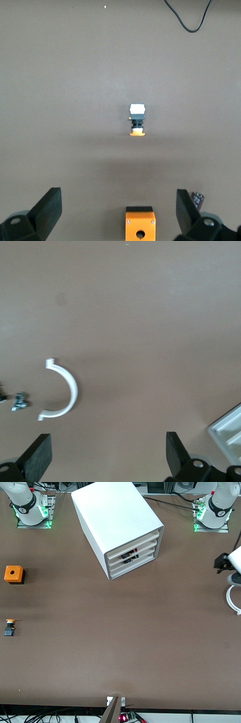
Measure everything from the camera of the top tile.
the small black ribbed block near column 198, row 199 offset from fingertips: right by 18 centimeters, down by 18 centimeters and forward by 32 centimeters
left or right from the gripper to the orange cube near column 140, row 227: right
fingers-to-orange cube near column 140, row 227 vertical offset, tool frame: down by 22 centimeters
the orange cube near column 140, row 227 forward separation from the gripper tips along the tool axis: 28 centimeters
